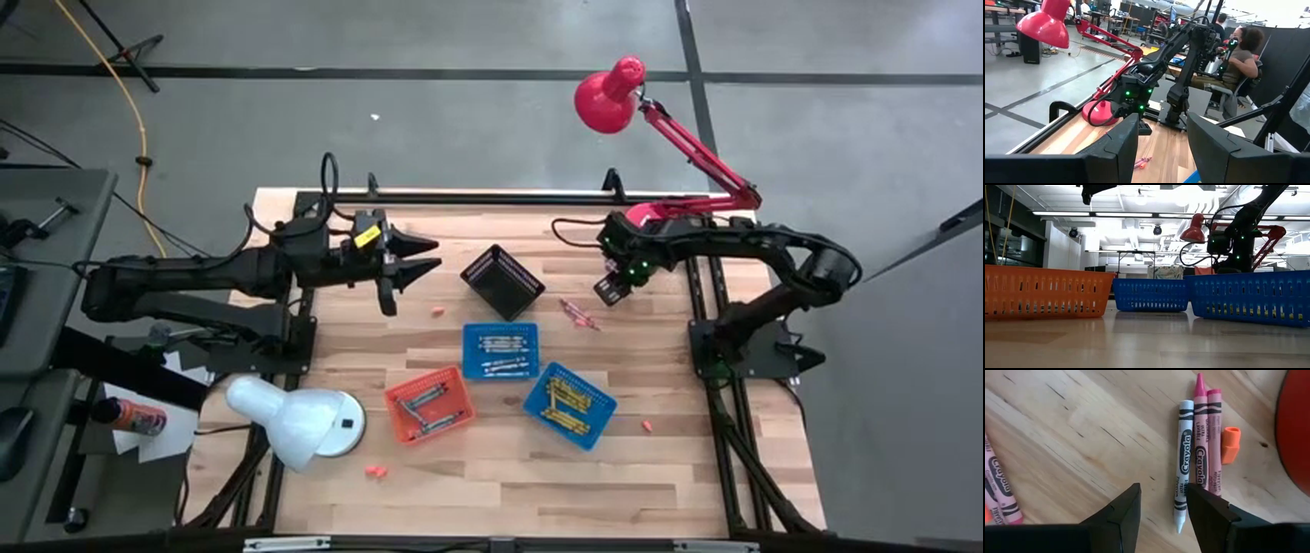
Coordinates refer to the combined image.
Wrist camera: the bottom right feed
[request] Sideways distance, fingertips to the white crayon seen at x=1182, y=467? Report lengths in cm.
[reply] 1.0 centimetres to the right or so.
[request] From the wrist camera, does the orange stub seen at x=1229, y=445 show up left or right of the gripper?
[reply] Right, no doubt.
[request] Along the gripper's pointing direction, how far is the fingertip plane from the orange stub seen at x=1229, y=445? Report lengths in cm.
[reply] Close to 0.7 centimetres.
